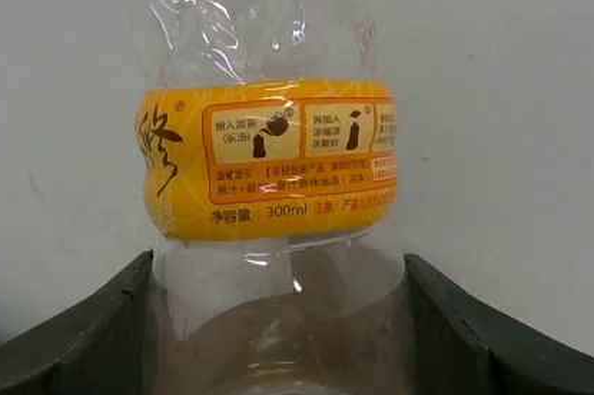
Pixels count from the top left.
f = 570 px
Input: What's the distance between the gripper's fingertips and the bottle at (279, 322) in centimetres?
Output: 3.0 cm
